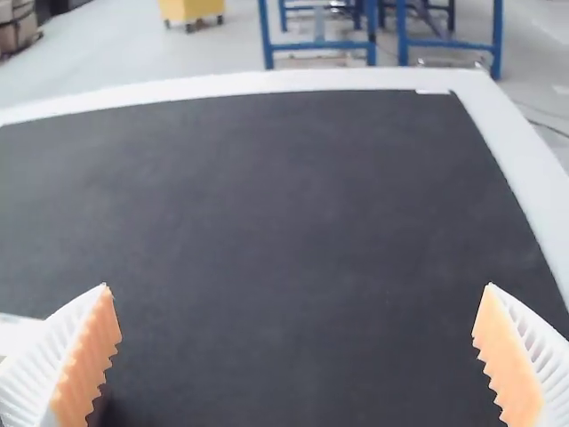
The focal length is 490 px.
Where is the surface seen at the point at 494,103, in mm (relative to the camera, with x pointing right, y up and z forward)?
(386, 229, 832)

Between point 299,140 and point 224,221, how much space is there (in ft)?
0.711

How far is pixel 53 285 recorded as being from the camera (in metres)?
0.497

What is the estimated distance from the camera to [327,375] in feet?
1.263

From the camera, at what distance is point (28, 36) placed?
5017 mm

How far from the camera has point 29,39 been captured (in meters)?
5.077

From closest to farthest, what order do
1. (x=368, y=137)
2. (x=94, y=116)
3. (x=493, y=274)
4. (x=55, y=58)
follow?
(x=493, y=274) → (x=368, y=137) → (x=94, y=116) → (x=55, y=58)

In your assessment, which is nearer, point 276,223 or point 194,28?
point 276,223

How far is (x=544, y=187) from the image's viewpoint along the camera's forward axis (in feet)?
1.966

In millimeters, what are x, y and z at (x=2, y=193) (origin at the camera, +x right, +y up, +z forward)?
(-492, 52, 694)

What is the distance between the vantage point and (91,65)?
3822 mm

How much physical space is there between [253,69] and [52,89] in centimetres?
173.4

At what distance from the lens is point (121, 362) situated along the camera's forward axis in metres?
0.406

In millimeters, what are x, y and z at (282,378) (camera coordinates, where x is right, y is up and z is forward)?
(-7, -127, 386)

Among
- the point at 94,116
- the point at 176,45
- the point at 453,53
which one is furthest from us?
the point at 176,45

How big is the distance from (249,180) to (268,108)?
24.3 centimetres

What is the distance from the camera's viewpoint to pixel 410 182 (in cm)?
61.2

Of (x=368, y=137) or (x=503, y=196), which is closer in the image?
(x=503, y=196)

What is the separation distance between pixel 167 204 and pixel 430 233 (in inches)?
12.90

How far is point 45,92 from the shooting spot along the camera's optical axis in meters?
3.419

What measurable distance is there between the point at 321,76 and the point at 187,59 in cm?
287.3

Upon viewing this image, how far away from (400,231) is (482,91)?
0.519 m

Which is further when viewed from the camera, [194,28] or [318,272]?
[194,28]
